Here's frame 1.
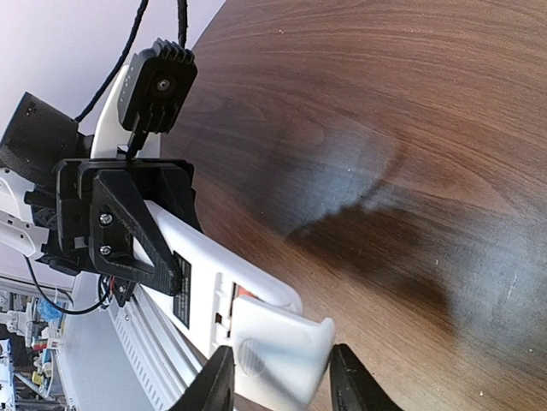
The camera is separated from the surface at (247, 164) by 0.320 metres.
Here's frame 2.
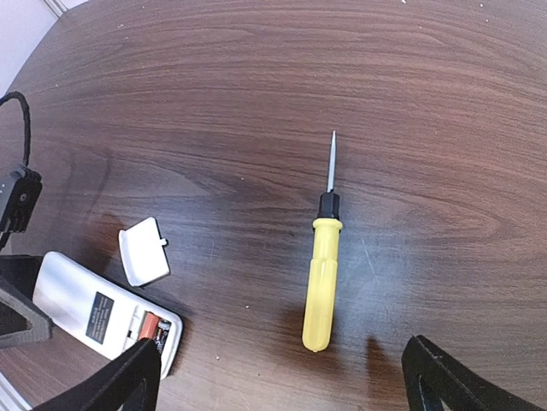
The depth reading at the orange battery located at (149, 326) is 0.177 metres.
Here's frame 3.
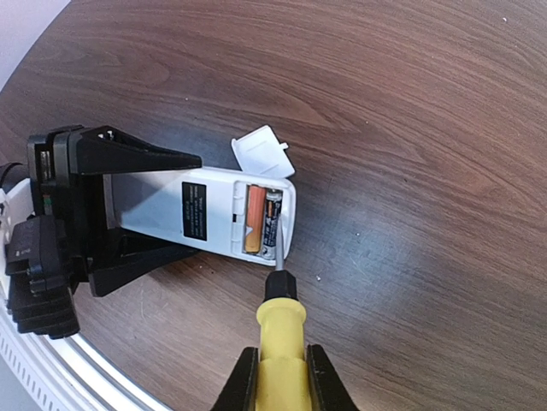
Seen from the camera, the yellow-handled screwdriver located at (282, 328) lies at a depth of 0.092 metres.
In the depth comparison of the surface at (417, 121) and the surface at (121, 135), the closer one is the surface at (121, 135).
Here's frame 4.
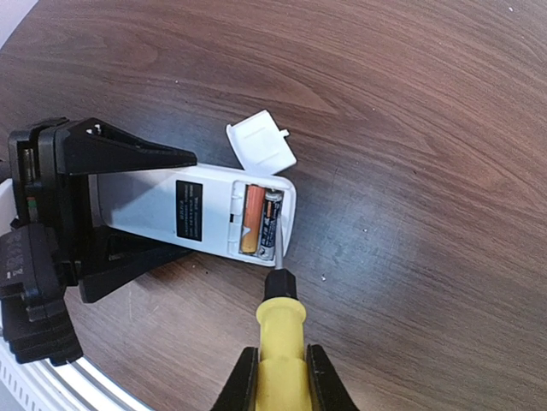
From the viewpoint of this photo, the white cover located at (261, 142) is 0.207 metres away.
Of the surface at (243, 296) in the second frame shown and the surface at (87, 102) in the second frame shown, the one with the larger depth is the surface at (87, 102) in the second frame shown.
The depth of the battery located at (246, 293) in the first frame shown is 0.098 metres.
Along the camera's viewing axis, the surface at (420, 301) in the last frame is 0.174 metres out.
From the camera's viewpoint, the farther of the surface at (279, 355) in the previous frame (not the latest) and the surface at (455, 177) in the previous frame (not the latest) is the surface at (455, 177) in the previous frame (not the latest).
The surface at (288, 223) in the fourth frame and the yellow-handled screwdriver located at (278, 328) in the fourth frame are 0.079 metres apart.
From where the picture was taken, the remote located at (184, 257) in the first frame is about 0.122 metres away.
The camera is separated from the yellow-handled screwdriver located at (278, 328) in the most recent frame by 0.092 metres.
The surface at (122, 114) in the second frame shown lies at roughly 0.274 metres from the camera.
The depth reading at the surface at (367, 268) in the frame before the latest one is 0.198 metres.
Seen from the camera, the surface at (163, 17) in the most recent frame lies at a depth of 0.257 metres.
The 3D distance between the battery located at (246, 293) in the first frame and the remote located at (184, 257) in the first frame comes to 0.040 metres.
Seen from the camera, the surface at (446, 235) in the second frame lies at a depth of 0.175 metres.
